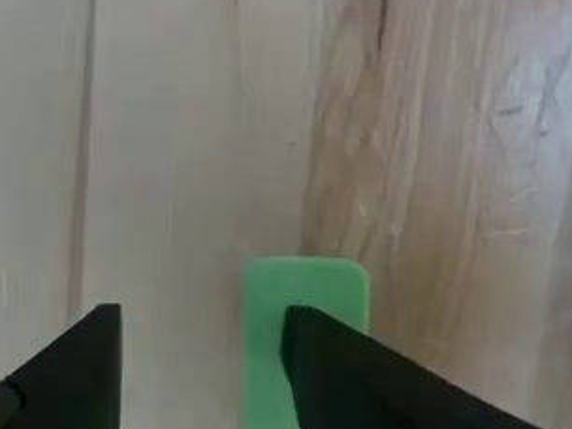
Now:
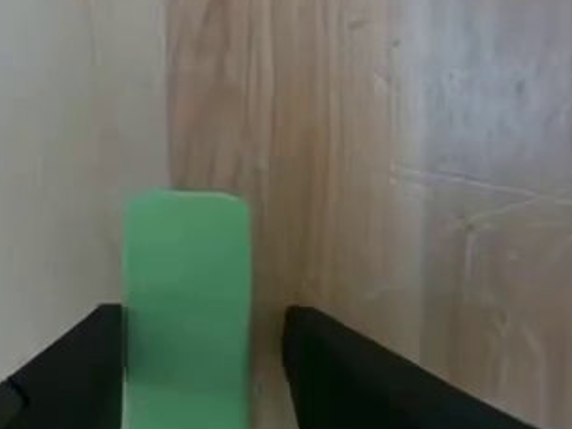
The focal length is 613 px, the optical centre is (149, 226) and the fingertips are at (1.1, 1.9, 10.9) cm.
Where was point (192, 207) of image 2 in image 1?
[312, 272]
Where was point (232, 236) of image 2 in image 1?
[351, 299]
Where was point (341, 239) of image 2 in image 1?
[462, 314]
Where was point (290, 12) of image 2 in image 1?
[443, 90]
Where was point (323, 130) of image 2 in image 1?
[458, 207]
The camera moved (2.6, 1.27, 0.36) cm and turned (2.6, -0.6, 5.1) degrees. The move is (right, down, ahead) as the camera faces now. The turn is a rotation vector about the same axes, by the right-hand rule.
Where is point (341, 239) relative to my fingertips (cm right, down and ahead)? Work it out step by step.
In image 1: (462, 314)
Lens distortion: small
Corrected for the turn = (462, 314) rotated by (-2.6, 0.6, -5.1) degrees = (480, 314)
Parallax in x = 480 − 341 = 139 px
Pixels from centre = 480 − 149 = 331 px
Depth = (focal length × move right − pixels from centre × move ahead) ÷ parallax = (613 × 2.6 − 331 × 0.36) ÷ 139 = (1593.8 − 119.16) ÷ 139 = 1474.64 ÷ 139 = 10.6 cm
Right of the camera = (x − centre x) × depth ÷ focal length = (341 − 149) × 10.6 ÷ 613 = 3.3 cm
Down from the camera = (y − centre y) × depth ÷ focal length = (239 − 226) × 10.6 ÷ 613 = 0.2 cm
Offset = (right, down, depth) − fingertips = (3.3, 0.2, 10.6) − (1.1, 1.9, 10.9) = (2.2, -1.7, -0.3) cm
Between the fingers? maybe
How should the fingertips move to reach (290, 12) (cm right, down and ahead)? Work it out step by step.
In image 1: (443, 90)
Lens distortion: small
Corrected for the turn = (443, 90) rotated by (-2.6, 0.6, -5.1) degrees = (436, 93)
Parallax in x = 436 − 290 = 146 px
Pixels from centre = 436 − 149 = 287 px
Depth = (focal length × move right − pixels from centre × move ahead) ÷ parallax = (613 × 2.6 − 287 × 0.36) ÷ 146 = (1593.8 − 103.32) ÷ 146 = 1490.48 ÷ 146 = 10.2 cm
Right of the camera = (x − centre x) × depth ÷ focal length = (290 − 149) × 10.2 ÷ 613 = 2.3 cm
Down from the camera = (y − centre y) × depth ÷ focal length = (12 − 226) × 10.2 ÷ 613 = -3.6 cm
Offset = (right, down, depth) − fingertips = (2.3, -3.6, 10.2) − (1.1, 1.9, 10.9) = (1.2, -5.5, -0.7) cm
Between the fingers? no
